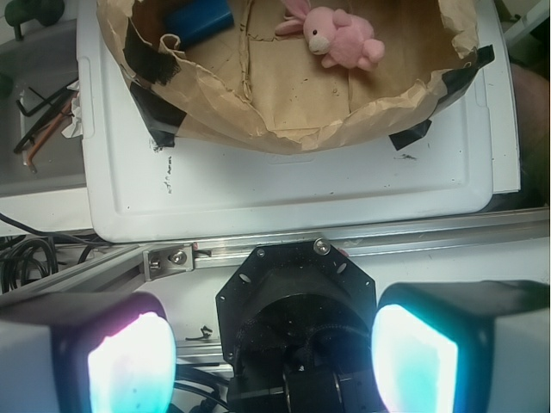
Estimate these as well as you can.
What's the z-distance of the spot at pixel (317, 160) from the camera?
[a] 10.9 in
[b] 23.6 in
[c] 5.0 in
a
